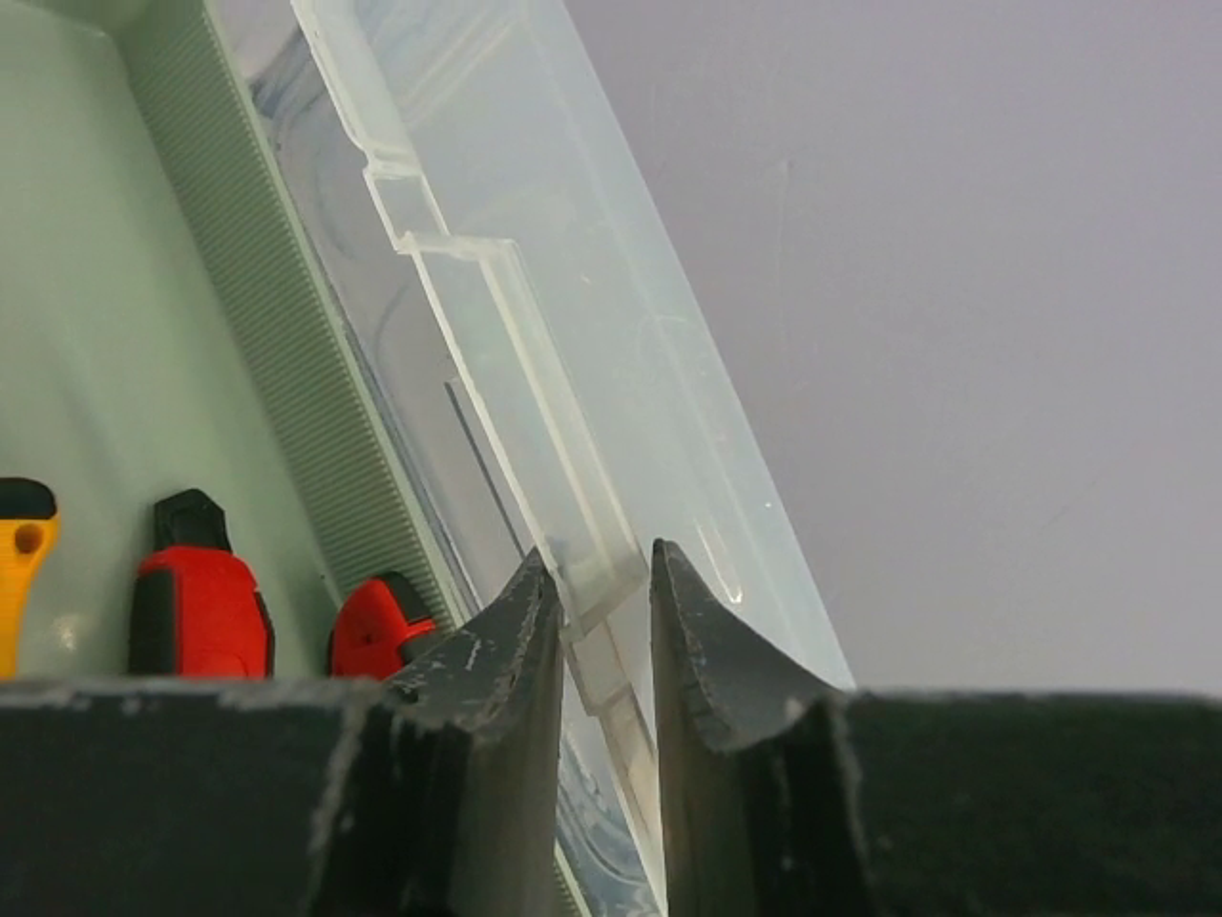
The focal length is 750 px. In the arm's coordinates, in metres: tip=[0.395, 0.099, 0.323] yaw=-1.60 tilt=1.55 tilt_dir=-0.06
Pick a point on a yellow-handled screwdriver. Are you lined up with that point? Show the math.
Yellow-handled screwdriver: at (27, 501)
Where the gripper would land if lowered straight down: (596, 569)
Error right in the picture ≈ -0.067 m
Error up in the picture ≈ 0.053 m
Picture right, in the arm's axes = (cos(yaw), sin(yaw)) = (cos(-1.60), sin(-1.60)) = (-0.029, -1.000)
Picture up, in the arm's axes = (-sin(yaw), cos(yaw)) = (1.000, -0.029)
Move = error right · picture right + error up · picture up = -0.067 · (-0.029, -1.000) + 0.053 · (1.000, -0.029) = (0.055, 0.065) m
Goal = tip + move = (0.395, 0.099) + (0.055, 0.065) = (0.450, 0.164) m
Distance to move = √(0.055² + 0.065²) = 0.085 m
Lined up (within 0.02 m)? 0.085 ≥ 0.02, so no
